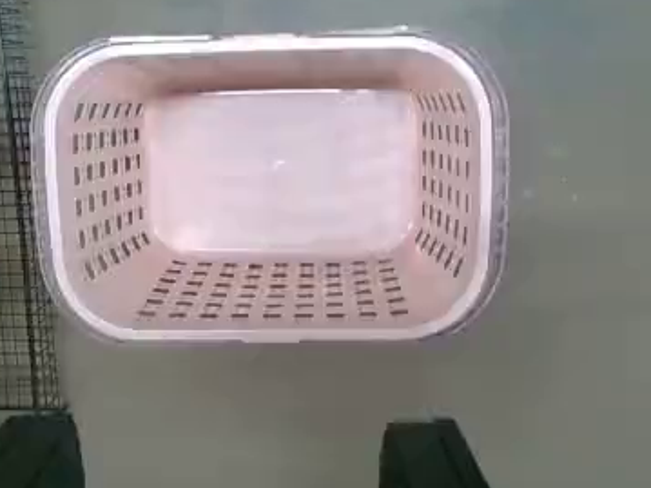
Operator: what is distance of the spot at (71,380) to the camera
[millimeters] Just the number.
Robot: 648
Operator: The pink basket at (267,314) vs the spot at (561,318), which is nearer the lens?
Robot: pink basket at (267,314)
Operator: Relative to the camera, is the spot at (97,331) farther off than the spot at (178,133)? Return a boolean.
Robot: False
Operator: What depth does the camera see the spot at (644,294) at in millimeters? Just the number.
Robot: 633
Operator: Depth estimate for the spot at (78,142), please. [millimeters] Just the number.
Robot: 470
